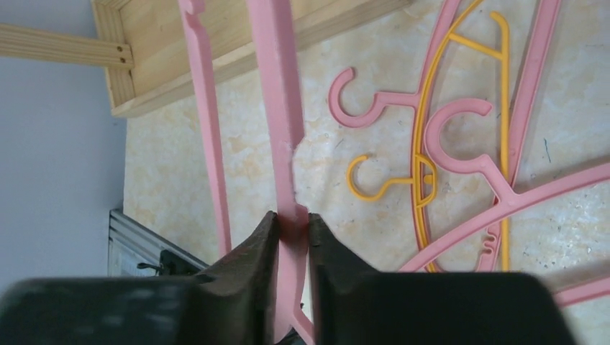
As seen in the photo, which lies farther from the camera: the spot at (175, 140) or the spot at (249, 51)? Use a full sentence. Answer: Of the spot at (175, 140) and the spot at (249, 51), the more remote from the camera is the spot at (175, 140).
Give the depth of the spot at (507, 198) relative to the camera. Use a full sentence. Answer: Relative to the camera, the spot at (507, 198) sits at a depth of 12.2 inches.
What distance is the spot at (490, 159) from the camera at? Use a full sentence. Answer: The depth of the spot at (490, 159) is 12.2 inches.
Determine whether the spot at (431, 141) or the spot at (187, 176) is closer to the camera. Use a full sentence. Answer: In the comparison between the spot at (431, 141) and the spot at (187, 176), the closer to the camera is the spot at (431, 141).
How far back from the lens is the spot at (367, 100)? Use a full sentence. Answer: In this image, the depth of the spot at (367, 100) is roughly 15.5 inches.
